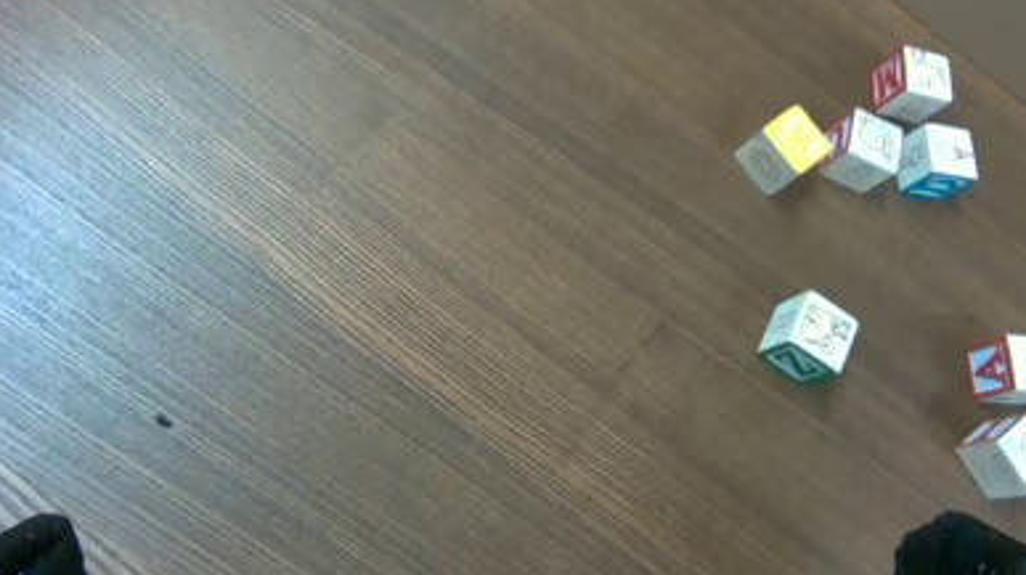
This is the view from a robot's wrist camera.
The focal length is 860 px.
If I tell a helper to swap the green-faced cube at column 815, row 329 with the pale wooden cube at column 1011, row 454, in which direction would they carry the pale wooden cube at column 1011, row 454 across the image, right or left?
left
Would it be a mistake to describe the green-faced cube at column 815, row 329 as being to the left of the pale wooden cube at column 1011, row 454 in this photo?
no
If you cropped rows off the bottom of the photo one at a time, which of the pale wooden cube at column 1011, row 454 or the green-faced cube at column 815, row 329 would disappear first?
the pale wooden cube
